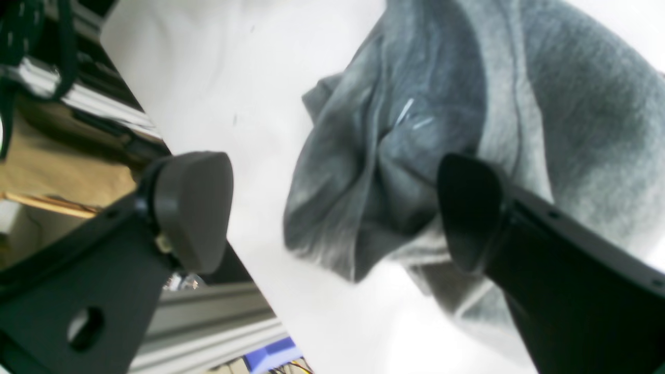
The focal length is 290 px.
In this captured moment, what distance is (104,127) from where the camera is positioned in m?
0.881

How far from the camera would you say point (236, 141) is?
33.3 centimetres

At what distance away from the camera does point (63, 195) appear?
30.55 inches

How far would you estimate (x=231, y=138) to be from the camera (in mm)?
337
